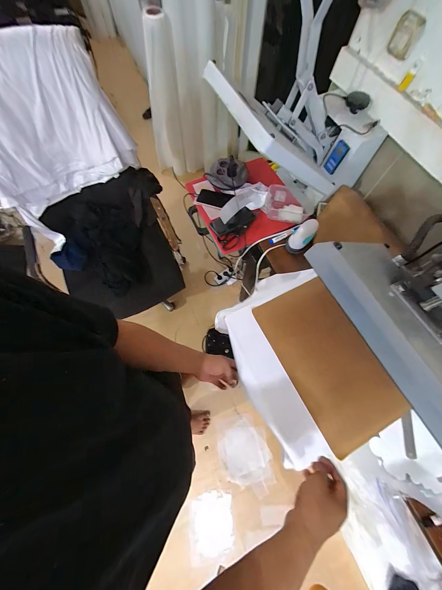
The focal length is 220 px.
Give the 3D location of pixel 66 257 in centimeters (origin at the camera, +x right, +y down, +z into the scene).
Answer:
(-83.6, -20.2, 118.4)

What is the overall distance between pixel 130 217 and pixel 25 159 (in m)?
0.448

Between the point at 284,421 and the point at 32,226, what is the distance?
136.1cm

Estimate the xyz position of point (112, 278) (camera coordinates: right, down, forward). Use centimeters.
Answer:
(-61.0, -9.4, 123.0)

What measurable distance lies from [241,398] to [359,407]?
2.995ft

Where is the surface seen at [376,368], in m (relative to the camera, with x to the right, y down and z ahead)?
(0.370, 0.175, 0.520)

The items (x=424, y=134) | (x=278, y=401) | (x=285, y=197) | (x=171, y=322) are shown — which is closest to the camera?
(x=278, y=401)

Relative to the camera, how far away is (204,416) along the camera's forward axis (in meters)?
1.269

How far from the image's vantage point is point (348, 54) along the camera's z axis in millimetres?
767

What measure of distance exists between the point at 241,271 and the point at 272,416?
3.873 ft

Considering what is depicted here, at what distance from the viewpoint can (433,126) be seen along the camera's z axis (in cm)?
63.2

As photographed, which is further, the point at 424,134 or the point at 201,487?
the point at 201,487

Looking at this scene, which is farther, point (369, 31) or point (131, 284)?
point (131, 284)

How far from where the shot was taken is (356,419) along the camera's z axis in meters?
0.528

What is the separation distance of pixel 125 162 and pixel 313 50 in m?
0.816

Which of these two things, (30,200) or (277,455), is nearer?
(30,200)

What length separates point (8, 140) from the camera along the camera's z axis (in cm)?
82.4

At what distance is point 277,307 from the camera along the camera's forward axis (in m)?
0.620

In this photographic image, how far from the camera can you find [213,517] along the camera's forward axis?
3.666 feet

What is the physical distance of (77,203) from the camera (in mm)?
1108

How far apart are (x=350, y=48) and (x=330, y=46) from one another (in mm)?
76

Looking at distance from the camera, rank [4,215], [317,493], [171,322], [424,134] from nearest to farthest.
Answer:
[317,493], [424,134], [171,322], [4,215]

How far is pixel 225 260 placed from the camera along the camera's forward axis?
5.514 feet
